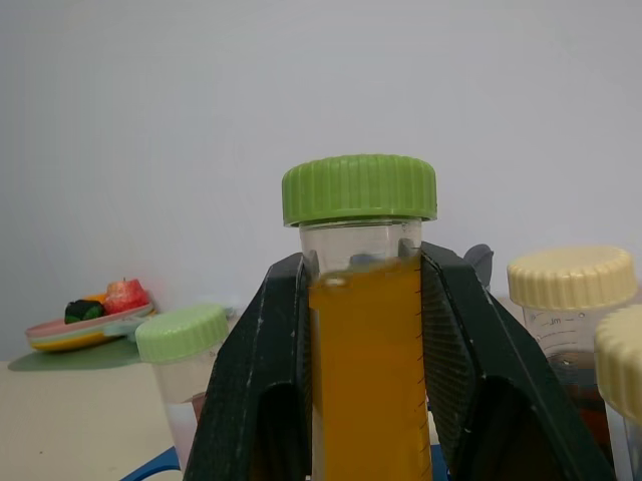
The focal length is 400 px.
To grasp the green cap seen at 348,185, what opening width is needed? Tell me briefly. Answer: Maybe 1.1 centimetres.
Guess the length of the green cap seen at 348,185. Tell me briefly. Answer: 3.2 centimetres, roughly.
At what distance from the camera does the green cap seen at 348,185 appear? Tell me briefly. Answer: Close to 7.3 centimetres.
